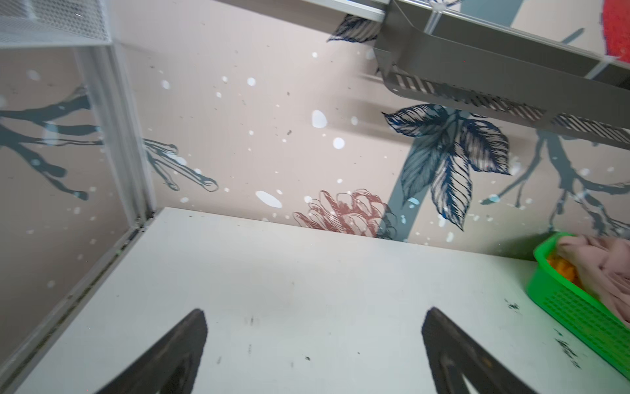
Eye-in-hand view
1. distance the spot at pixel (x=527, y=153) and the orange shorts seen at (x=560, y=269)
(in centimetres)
roughly 23.8 cm
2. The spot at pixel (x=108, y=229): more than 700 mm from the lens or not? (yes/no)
no
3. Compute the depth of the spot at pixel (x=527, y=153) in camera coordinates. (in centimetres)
roughly 47.6 cm
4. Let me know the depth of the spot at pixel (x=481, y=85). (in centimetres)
roughly 24.4 cm
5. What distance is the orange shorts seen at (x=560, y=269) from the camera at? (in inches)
roughly 18.4 in
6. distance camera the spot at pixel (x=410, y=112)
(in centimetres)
roughly 42.8 cm
